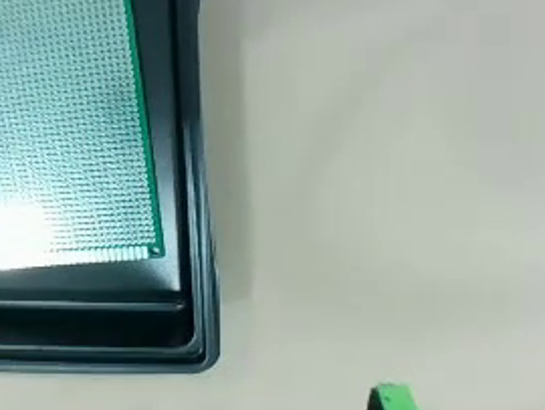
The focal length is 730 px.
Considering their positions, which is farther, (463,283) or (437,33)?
(463,283)

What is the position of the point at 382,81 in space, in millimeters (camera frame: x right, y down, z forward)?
(40, -43, 252)

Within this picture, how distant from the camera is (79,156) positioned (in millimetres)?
256

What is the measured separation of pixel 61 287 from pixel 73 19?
0.345ft

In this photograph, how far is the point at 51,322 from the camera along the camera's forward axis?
10.54 inches

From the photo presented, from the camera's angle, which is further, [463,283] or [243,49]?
[463,283]

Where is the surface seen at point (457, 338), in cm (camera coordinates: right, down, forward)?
(7.7, 5.4, 29.0)

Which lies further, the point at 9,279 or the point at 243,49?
the point at 9,279

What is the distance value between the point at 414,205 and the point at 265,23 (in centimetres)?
8.7

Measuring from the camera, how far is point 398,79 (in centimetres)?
25.2

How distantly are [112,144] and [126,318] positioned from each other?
6.7cm

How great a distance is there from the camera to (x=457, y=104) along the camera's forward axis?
256 millimetres

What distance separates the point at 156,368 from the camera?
256mm

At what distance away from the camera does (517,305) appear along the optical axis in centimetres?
28.6

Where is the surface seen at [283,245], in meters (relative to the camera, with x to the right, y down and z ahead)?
(0.004, 0.015, 0.273)

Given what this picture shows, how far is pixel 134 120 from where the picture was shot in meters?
0.25

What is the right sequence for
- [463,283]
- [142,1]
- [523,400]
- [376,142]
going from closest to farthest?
[142,1] → [376,142] → [463,283] → [523,400]

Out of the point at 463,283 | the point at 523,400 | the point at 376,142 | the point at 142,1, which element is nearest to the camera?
the point at 142,1

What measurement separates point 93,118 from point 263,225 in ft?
0.24

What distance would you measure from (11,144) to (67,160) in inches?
0.88

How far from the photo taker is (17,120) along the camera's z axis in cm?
25.0

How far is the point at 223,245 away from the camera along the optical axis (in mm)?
272

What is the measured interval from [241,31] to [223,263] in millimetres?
88
